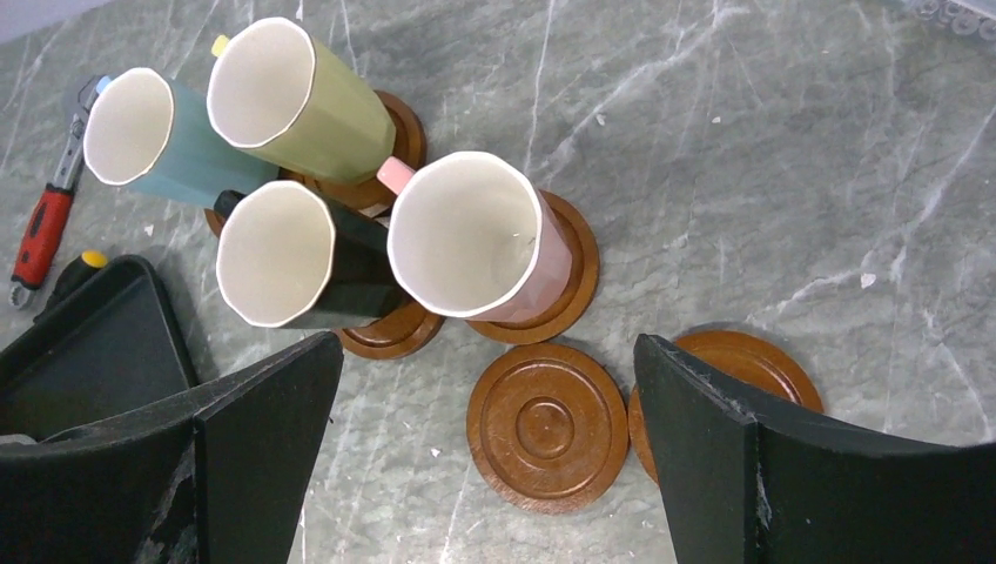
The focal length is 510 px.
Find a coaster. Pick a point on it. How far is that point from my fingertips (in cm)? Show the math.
Where the fingertips would meet: at (487, 344), depth ≈ 14.9 cm
Coaster: at (547, 440), depth ≈ 33.7 cm
Ahead = object depth − fingertip depth = 33.7 − 14.9 = 18.8 cm
Right of the fingertips ≈ 3.3 cm
Down from the fingertips ≈ 8.7 cm
Distance = √(ahead² + right² + down²) = √(18.8² + 3.3² + 8.7²) = 21.0 cm
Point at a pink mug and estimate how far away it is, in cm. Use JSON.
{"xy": [478, 253], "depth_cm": 33.5}
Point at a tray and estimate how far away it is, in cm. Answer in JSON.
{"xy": [98, 361], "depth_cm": 48.7}
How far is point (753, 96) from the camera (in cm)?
33.1
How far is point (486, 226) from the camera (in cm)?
32.5
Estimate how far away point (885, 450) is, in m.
0.059
